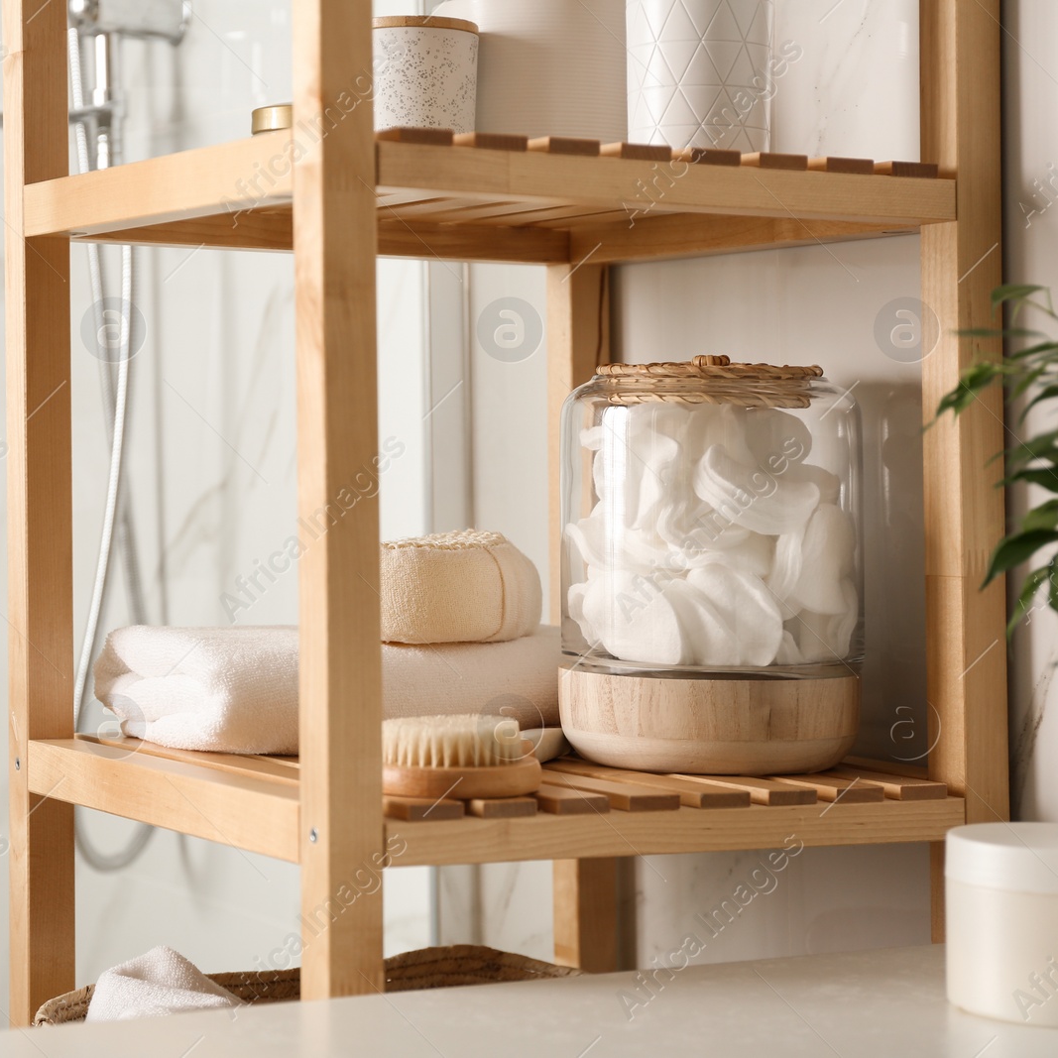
camera-to-wicker basket at (396, 978) distance (m)	1.7
spatial distance the wicker basket at (396, 978) to the wooden body brush at (457, 759) (m)	0.3
3D distance between the shower hose at (113, 486) and the point at (230, 346) (m)	0.2
viewer distance to the woven wicker jar lid at (708, 383) (m)	1.5
the wooden body brush at (457, 759) distance from lens (m)	1.4
